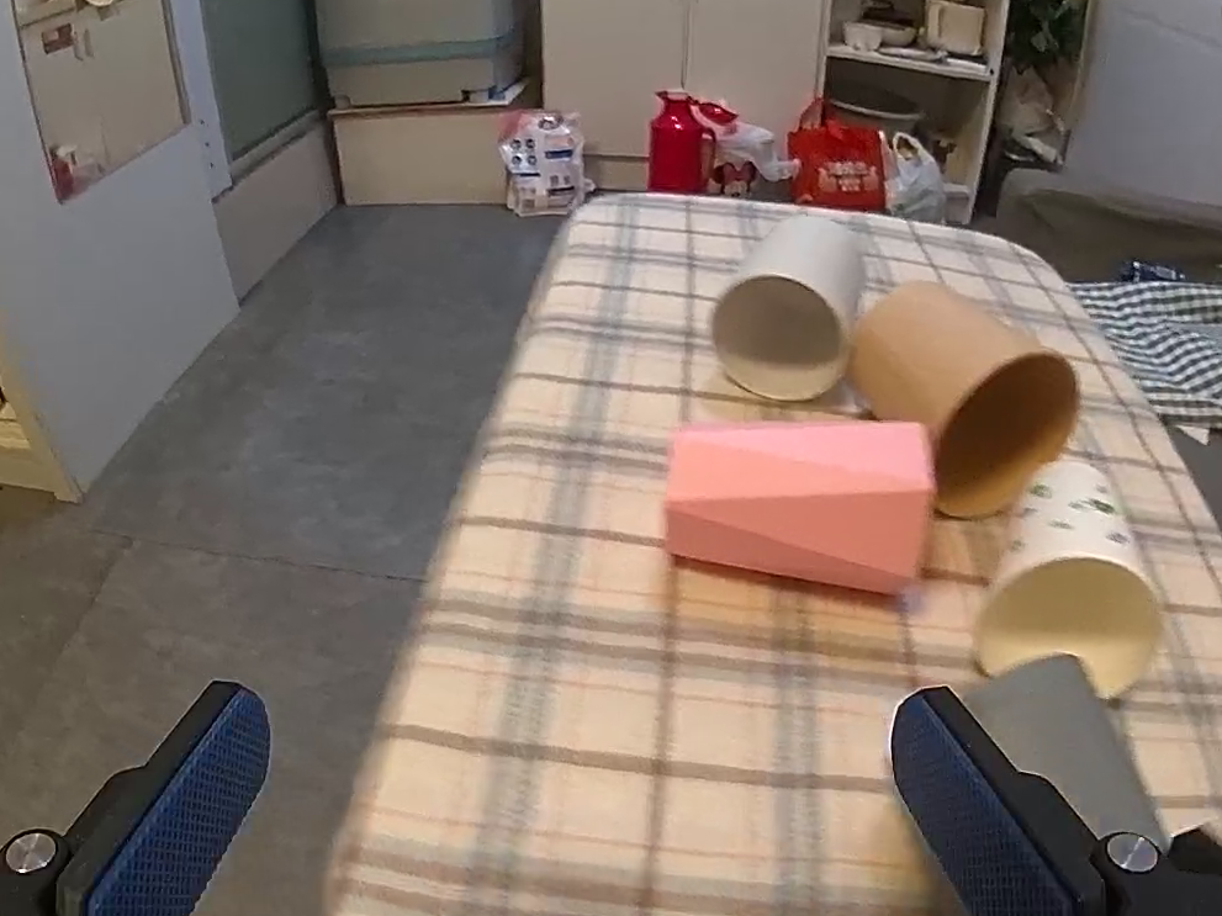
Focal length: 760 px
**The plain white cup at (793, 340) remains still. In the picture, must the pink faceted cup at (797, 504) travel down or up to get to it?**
up

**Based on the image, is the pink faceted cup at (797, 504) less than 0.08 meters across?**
yes

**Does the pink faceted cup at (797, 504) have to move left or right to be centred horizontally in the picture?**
left

